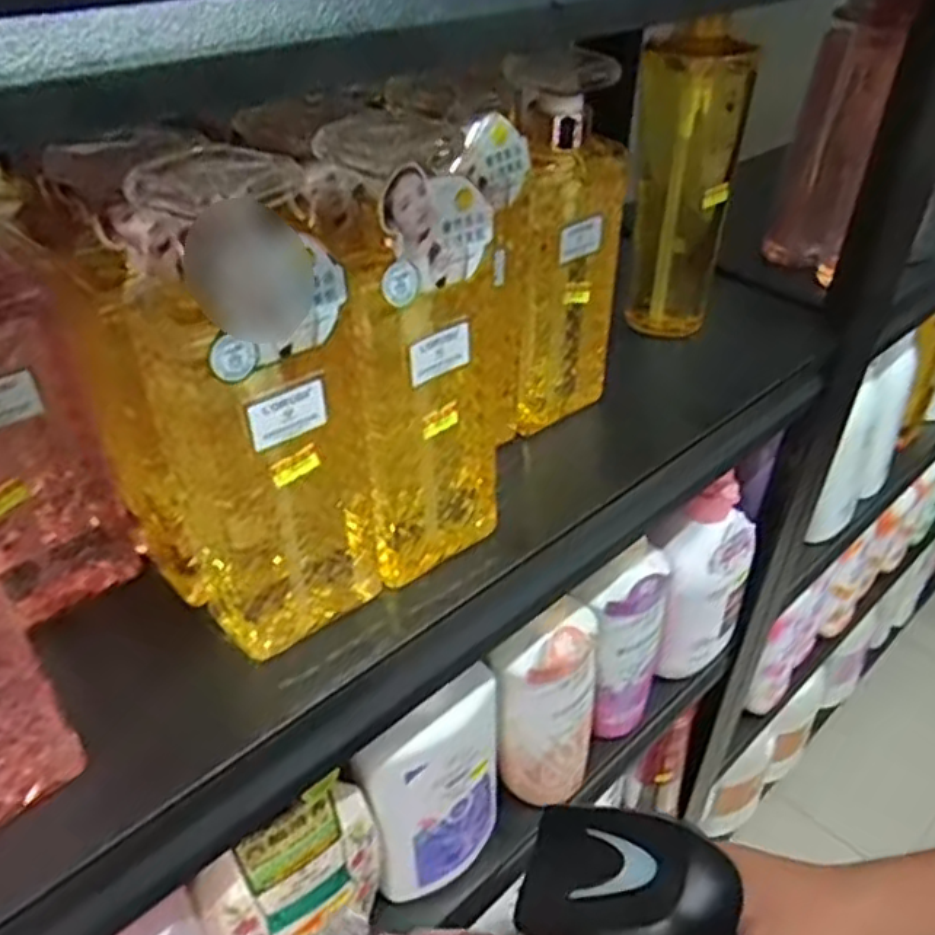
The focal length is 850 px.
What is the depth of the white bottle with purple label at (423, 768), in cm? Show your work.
Edge pixels: (481, 663), (391, 902)
True size ≈ 18.7 cm
Size in pixels = √((481 − 391)² + (902 − 663)²) = 255 px
Distance = focal length × true size / size in pixels = 850 × 18.7 / 255 = 62.3 cm
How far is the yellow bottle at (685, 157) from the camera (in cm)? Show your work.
Edge pixels: (707, 16), (652, 337)
True size ≈ 23.8 cm
Size in pixels = √((707 − 652)² + (337 − 16)²) = 326 px
Distance = focal length × true size / size in pixels = 850 × 23.8 / 326 = 62.1 cm
